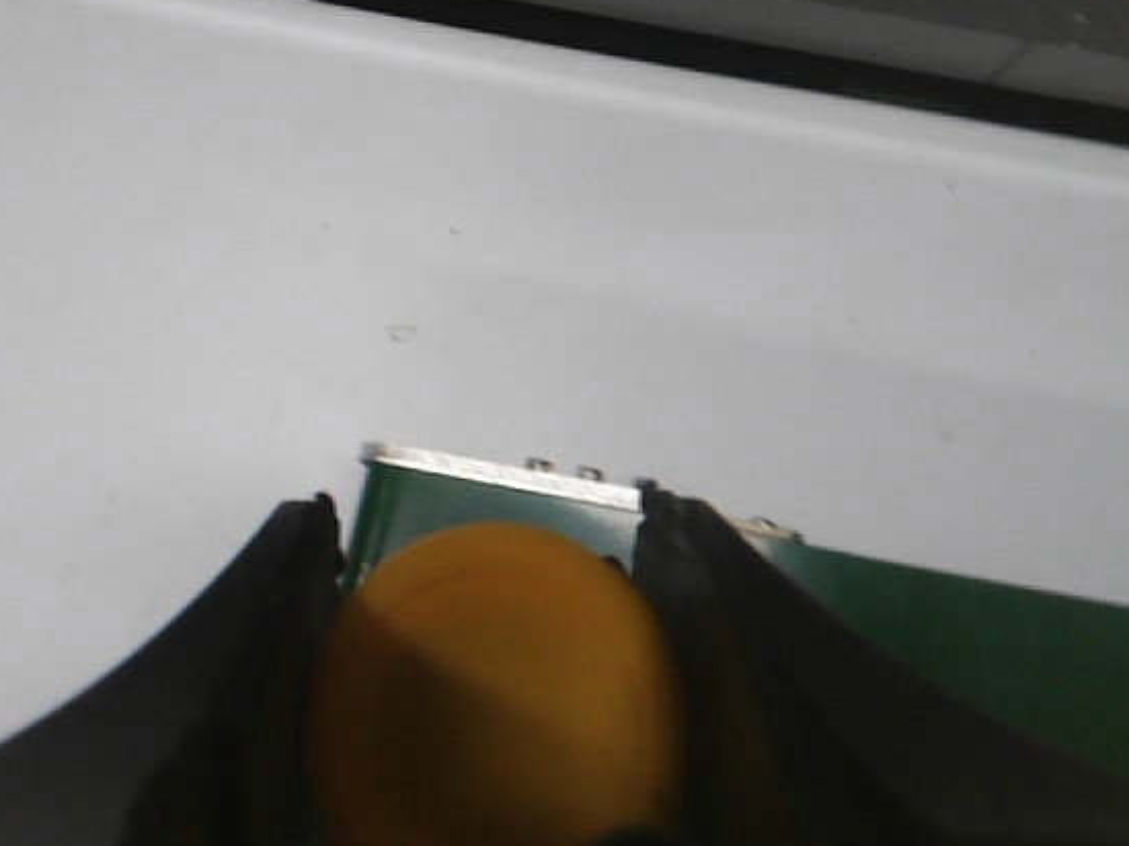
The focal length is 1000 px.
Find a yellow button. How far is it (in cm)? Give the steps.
Position in the image: (497, 719)
Edges: (313, 699), (678, 699)
Apparent span = 678 − 313 = 365 px
Physical span ≈ 3.7 cm
Distance from the camera = focal length × physical span ÷ apparent span = 1000 × 3.7 ÷ 365 = 10.1 cm
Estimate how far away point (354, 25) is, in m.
0.365
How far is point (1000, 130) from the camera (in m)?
0.358
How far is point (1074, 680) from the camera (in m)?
0.243
